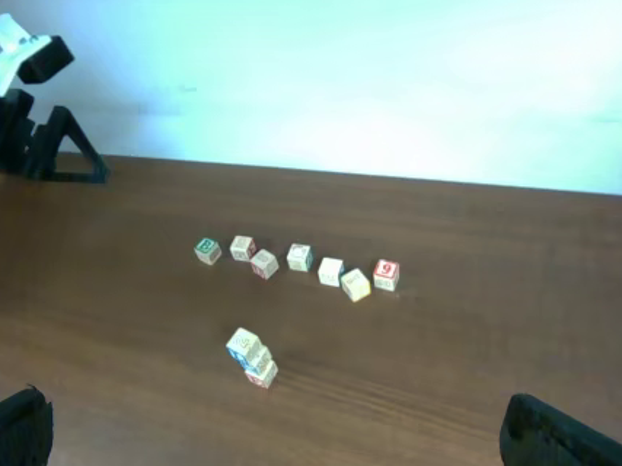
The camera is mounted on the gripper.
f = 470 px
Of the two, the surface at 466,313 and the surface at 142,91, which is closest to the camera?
the surface at 466,313
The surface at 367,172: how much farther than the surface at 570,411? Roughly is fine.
12 inches
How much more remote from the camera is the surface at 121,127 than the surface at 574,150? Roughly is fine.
10 inches
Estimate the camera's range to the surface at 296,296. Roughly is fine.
28 inches
